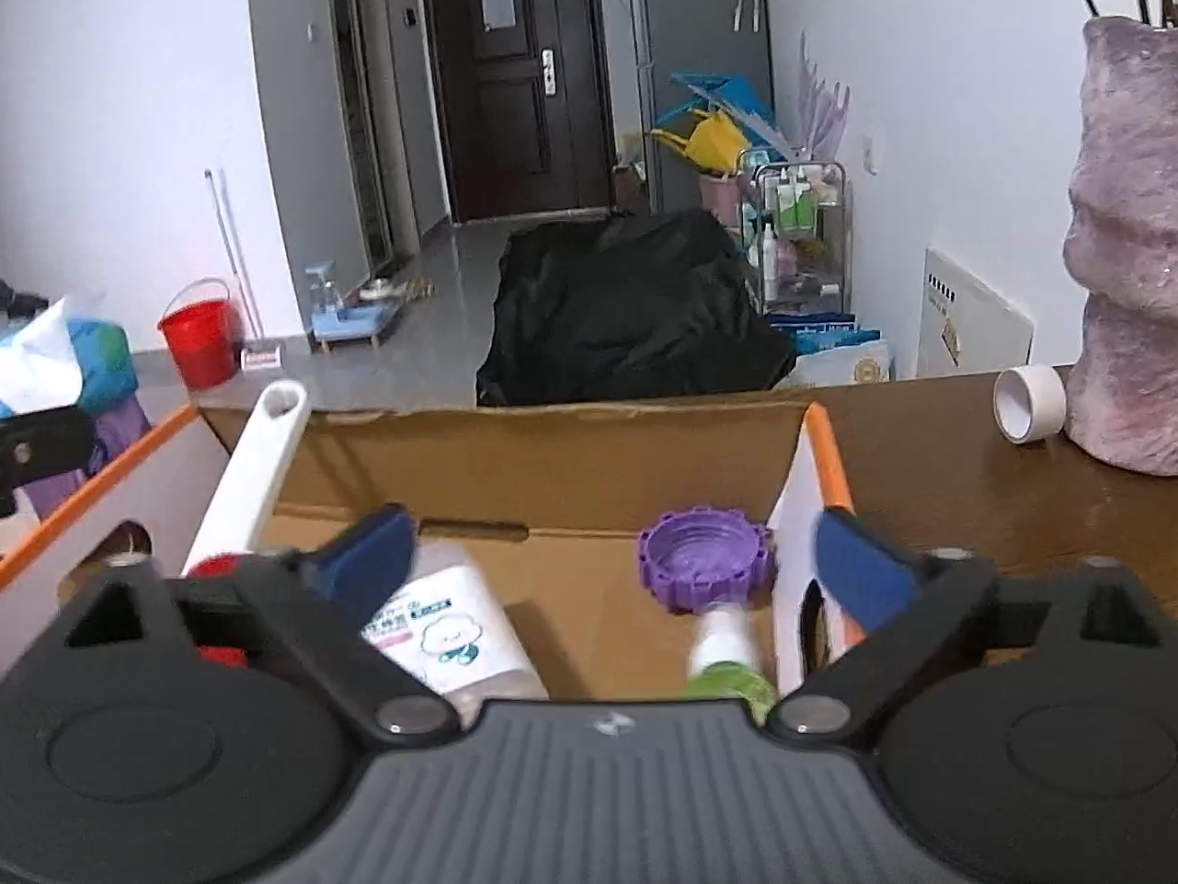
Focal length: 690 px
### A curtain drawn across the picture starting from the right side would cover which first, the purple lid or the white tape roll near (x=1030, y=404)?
The white tape roll

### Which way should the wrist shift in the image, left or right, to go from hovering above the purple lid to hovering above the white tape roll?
Right

